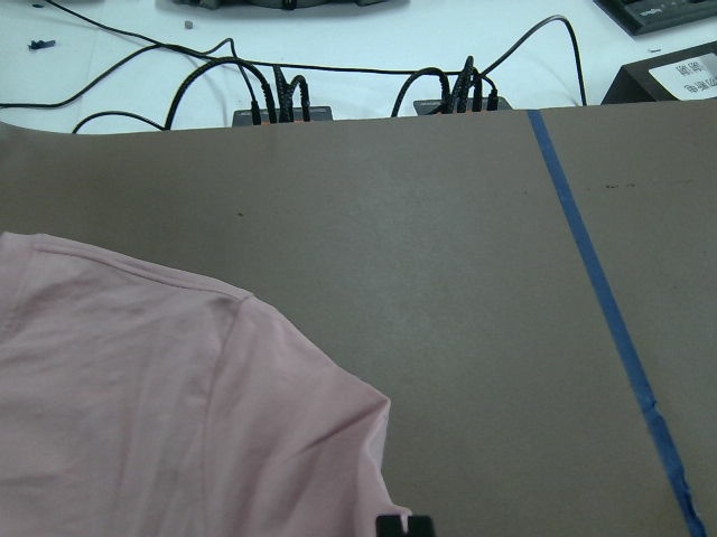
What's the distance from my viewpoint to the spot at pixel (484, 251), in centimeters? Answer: 32.4cm, roughly.
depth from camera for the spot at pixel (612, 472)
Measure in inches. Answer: Estimated at 10.2in.
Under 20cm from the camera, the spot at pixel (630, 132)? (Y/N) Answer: N
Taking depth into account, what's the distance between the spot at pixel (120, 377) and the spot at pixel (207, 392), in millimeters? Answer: Estimated: 47mm.
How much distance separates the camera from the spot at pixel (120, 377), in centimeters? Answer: About 27.1cm from the camera.
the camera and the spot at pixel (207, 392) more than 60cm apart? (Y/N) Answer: N
